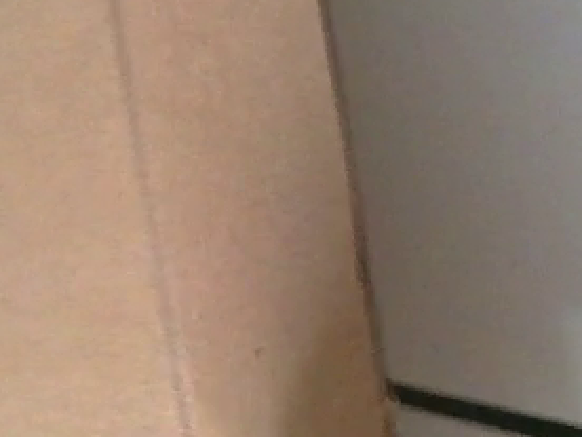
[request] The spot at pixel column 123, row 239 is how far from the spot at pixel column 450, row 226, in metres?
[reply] 0.075 metres
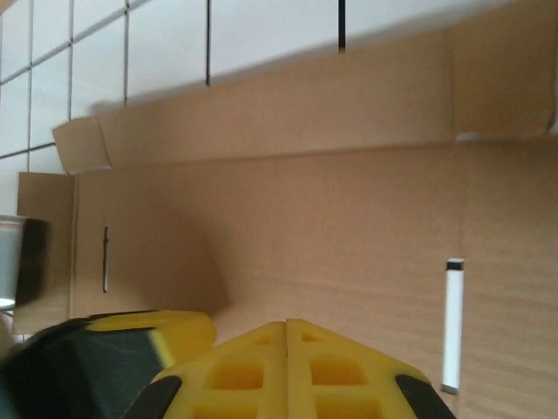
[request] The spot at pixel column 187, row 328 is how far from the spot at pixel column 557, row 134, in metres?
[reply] 0.186 metres
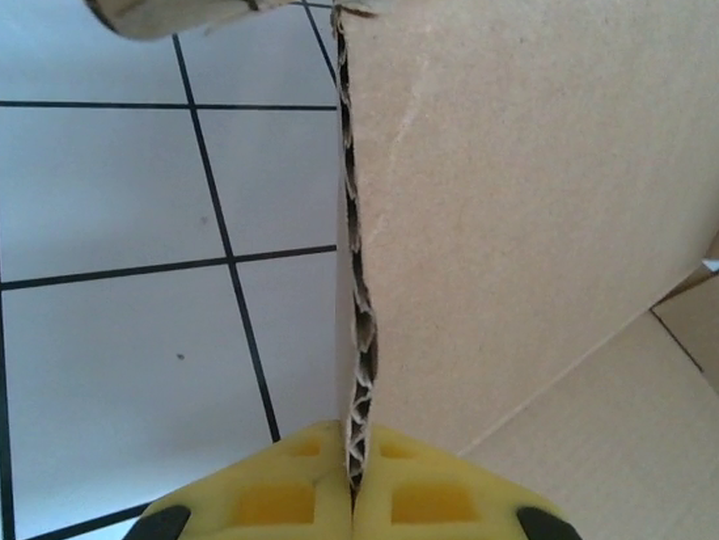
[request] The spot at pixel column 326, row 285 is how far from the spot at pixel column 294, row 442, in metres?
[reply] 0.186 metres
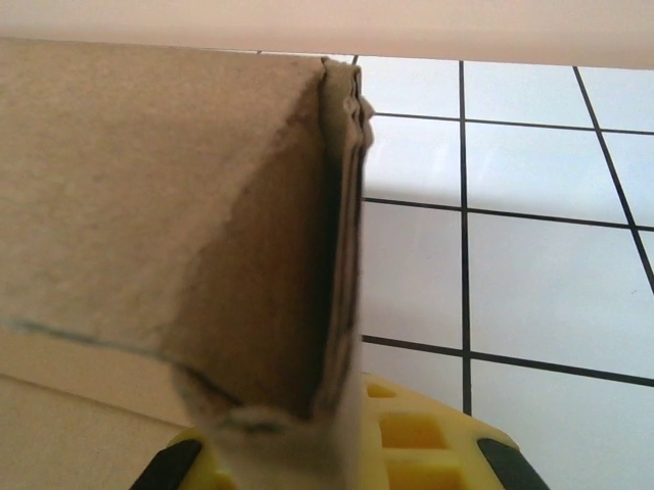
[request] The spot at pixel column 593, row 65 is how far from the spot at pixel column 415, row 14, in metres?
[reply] 0.170 metres
